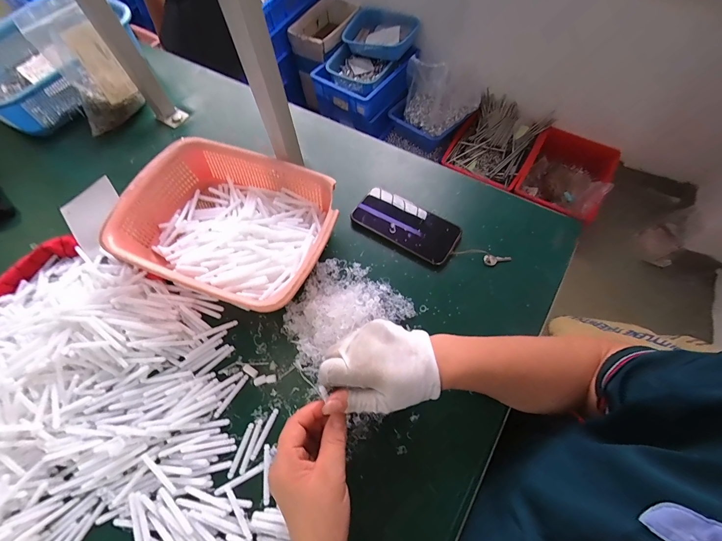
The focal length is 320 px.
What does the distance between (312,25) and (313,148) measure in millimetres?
1134

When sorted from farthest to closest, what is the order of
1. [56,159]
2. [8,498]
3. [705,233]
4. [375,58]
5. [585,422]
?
1. [375,58]
2. [705,233]
3. [56,159]
4. [8,498]
5. [585,422]

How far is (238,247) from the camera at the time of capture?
0.454m

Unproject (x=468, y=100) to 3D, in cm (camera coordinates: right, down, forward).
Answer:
(41.7, -66.1, 125.0)

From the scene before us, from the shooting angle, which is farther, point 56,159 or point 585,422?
point 56,159

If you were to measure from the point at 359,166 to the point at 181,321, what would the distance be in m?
0.379

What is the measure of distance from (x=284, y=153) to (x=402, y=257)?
236mm

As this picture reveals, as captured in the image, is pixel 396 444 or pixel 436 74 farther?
pixel 436 74

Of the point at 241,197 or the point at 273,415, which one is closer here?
the point at 273,415

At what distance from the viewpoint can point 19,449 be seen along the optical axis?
14.47 inches

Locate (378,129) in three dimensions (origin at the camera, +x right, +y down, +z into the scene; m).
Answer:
(0.070, -0.570, 1.299)

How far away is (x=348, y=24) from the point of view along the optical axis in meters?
1.277

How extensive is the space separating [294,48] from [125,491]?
4.914 feet

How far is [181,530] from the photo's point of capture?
338 millimetres

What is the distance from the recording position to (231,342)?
43.6cm

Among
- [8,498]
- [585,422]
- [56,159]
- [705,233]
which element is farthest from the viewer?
[705,233]

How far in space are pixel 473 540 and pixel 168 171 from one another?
0.599m

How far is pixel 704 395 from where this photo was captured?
21.8 centimetres

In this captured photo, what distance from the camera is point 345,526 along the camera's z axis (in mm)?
270

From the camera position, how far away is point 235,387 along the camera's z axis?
40.8 cm

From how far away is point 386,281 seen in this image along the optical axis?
0.457m

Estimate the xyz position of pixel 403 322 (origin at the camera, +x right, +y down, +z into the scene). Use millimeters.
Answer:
(57, 70, 432)

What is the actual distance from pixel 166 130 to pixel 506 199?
2.075 ft
